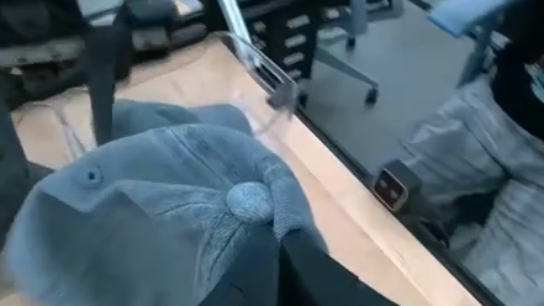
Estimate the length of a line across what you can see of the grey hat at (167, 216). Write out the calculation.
True size ≈ 9.7 cm
Edges: (31, 299), (273, 153)
Size in the image = √((273 − 31)² + (299 − 153)²) = 283 px
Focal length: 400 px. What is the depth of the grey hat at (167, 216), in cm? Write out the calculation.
Distance = focal length × true size ÷ size in the image = 400 × 9.7 ÷ 283 = 13.7 cm
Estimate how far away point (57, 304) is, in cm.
13.8
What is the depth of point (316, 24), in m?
0.811
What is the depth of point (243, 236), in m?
0.112
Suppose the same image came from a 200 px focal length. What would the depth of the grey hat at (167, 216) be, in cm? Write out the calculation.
Distance = focal length × true size ÷ size in the image = 200 × 9.7 ÷ 283 = 6.9 cm
